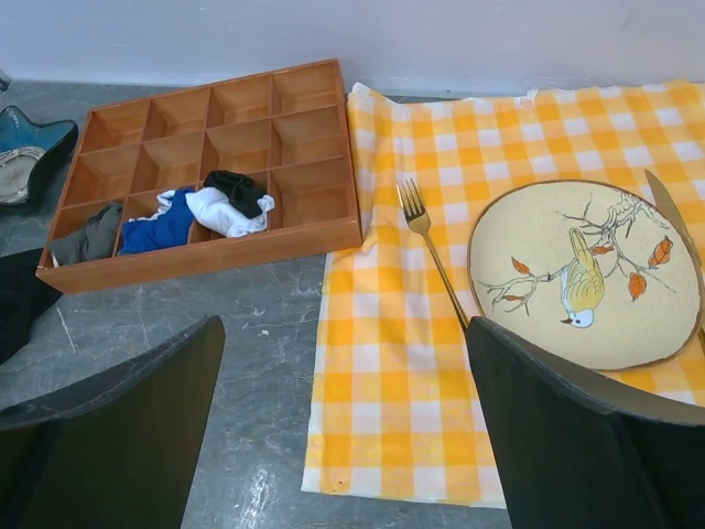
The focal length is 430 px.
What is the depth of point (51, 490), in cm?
6.3
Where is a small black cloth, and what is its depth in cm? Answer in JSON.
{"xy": [243, 193], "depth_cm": 45.5}
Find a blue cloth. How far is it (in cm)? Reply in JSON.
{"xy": [165, 231], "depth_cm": 44.9}
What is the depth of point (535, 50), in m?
0.51
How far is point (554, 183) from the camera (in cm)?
44.0
